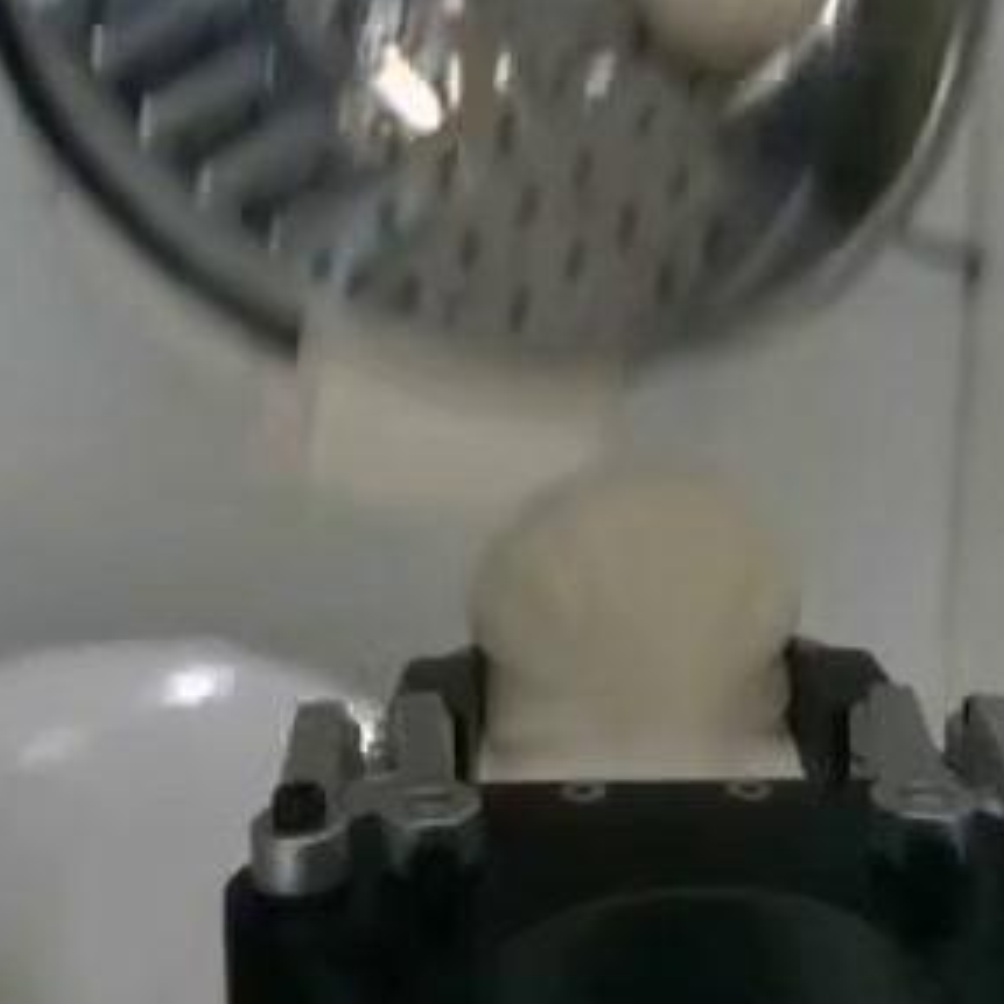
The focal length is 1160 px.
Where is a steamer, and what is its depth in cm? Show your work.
Position in the image: (477, 29)
Opposite edges: (5, 57), (977, 57)
Apparent size = 977 - 5 = 972 px
Real size ≈ 28.1 cm
Distance = focal length * real size / apparent size = 1160 * 28.1 / 972 = 33.5 cm
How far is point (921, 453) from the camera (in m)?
0.60
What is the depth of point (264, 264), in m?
0.32
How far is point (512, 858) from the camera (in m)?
0.15
